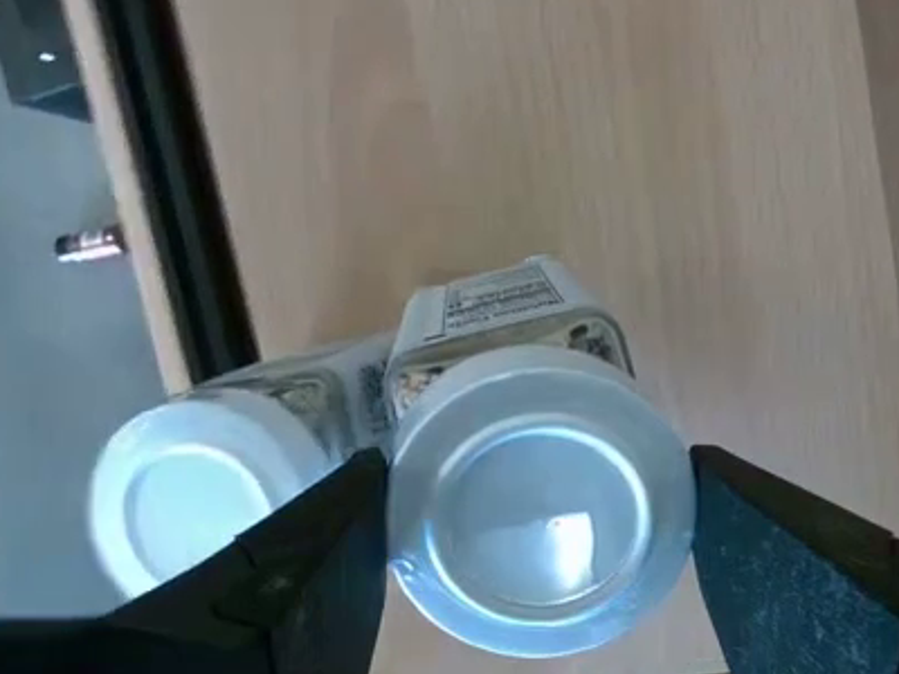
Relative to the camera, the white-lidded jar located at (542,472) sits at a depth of 4 inches.
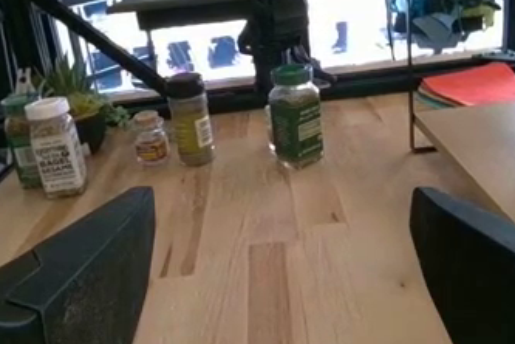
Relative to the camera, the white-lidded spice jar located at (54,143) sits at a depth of 22 inches.
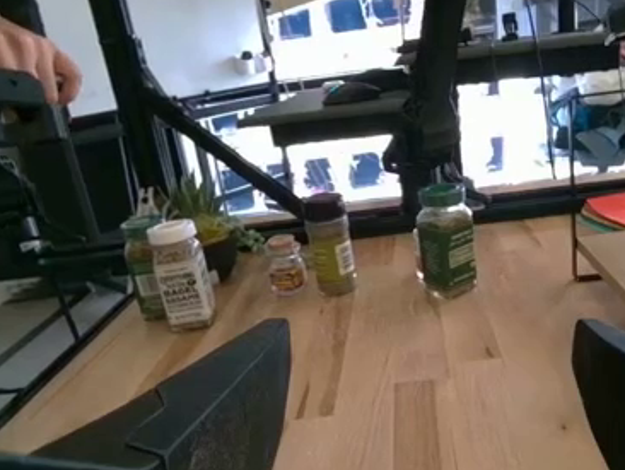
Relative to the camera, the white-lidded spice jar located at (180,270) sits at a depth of 22 inches.
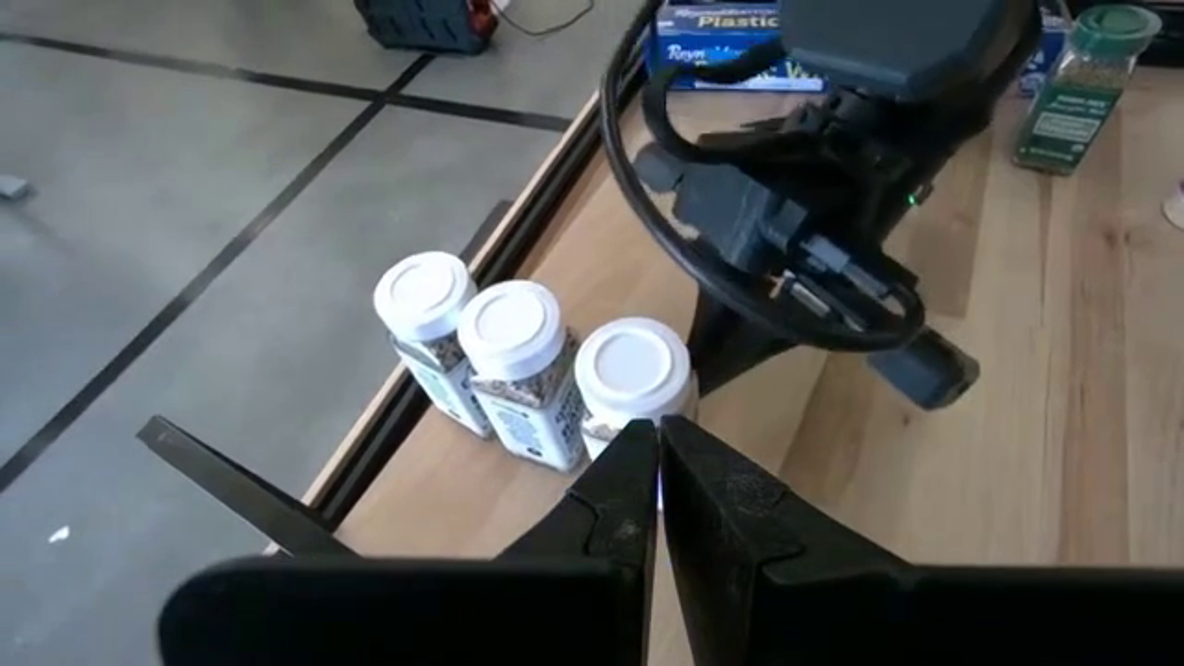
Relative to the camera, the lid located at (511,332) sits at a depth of 10 inches.
